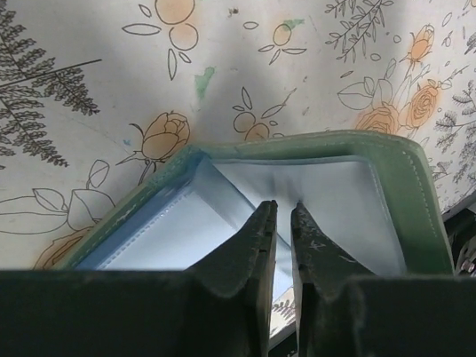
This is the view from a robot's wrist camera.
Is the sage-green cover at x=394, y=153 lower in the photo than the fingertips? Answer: No
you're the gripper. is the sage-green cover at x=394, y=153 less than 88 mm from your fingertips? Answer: Yes
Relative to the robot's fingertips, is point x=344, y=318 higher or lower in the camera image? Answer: Lower
